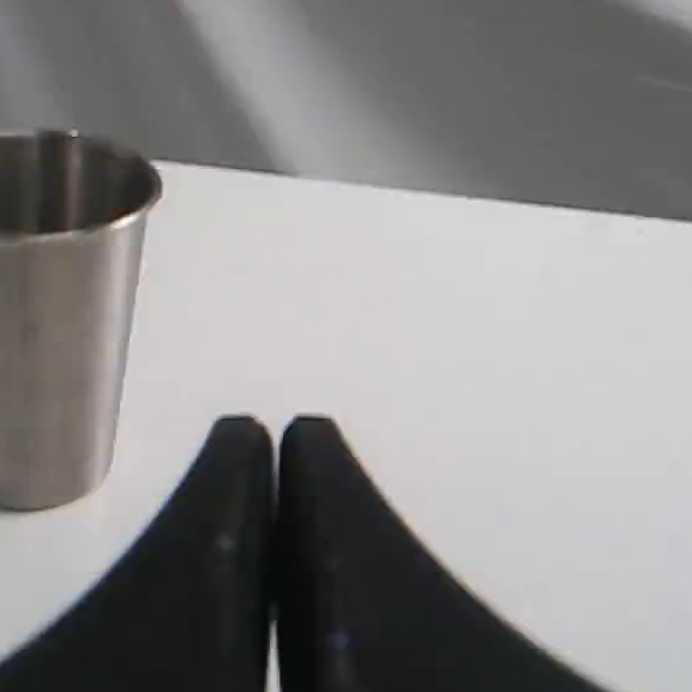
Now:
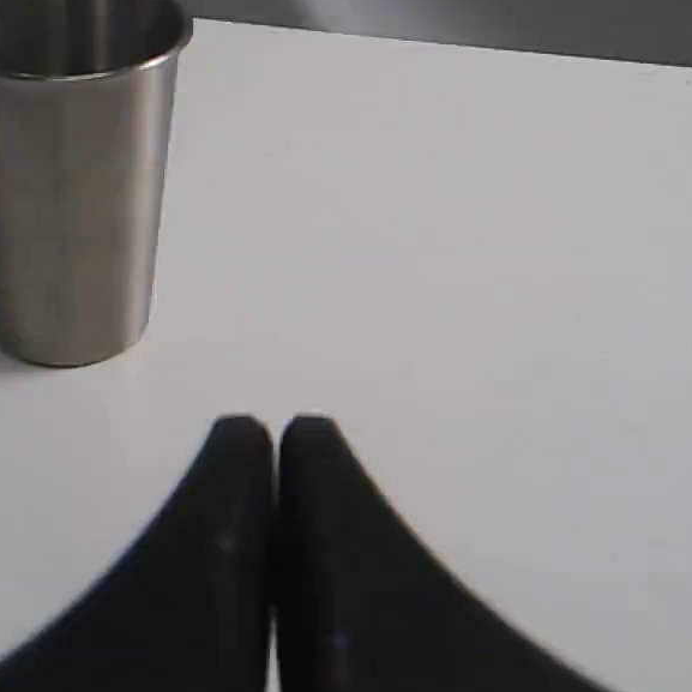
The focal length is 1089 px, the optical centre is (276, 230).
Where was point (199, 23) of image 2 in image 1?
[168, 175]
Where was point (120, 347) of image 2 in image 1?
[83, 491]
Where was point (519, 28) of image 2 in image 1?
[481, 170]
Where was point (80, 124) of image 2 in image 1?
[49, 276]
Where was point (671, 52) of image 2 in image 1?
[626, 195]
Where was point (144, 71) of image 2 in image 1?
[114, 231]
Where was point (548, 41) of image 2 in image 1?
[509, 183]
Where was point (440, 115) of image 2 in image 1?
[400, 261]
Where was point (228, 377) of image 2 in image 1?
hidden
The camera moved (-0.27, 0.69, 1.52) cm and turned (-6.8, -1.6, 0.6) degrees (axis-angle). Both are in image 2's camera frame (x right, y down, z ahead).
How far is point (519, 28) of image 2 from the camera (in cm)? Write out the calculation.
Match in image 1: (481, 170)
Lens distortion: small
Corrected for the turn = (481, 170) rotated by (6.8, 1.6, -0.6) degrees = (514, 36)
Parallax in y = 36 − 28 = 8 px, too small to triangulate
Depth ≈ 137.2 cm
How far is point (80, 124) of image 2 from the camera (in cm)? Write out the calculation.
Match in image 1: (49, 276)
Lens distortion: small
Corrected for the turn = (49, 276) rotated by (6.8, 1.6, -0.6) degrees = (80, 149)
Parallax in y = 149 − 124 = 25 px
Pixels from centre = 149 − 230 = -81 px
Depth = (focal length × move down − pixels from centre × move ahead) / parallax = (1089 × 0.69 − (-81) × 1.52) / 25 = (751.41 − (-123.12)) / 25 = 874.53 / 25 = 35.0 cm
